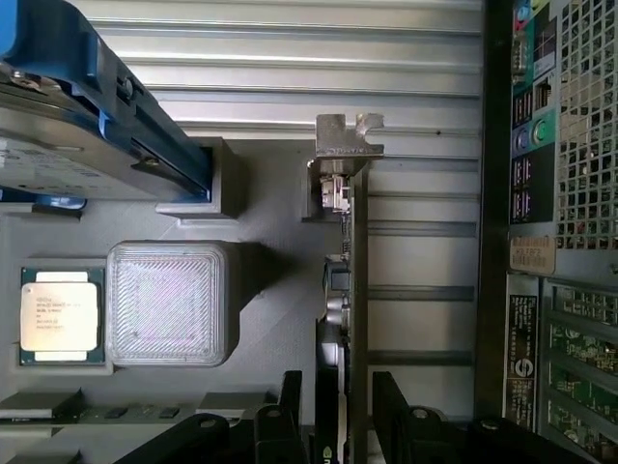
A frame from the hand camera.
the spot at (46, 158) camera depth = 0.127 m.
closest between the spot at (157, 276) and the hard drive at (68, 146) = The spot at (157, 276).
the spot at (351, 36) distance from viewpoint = 0.237 m.
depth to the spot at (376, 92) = 0.235 m.
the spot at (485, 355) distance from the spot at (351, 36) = 0.207 m.
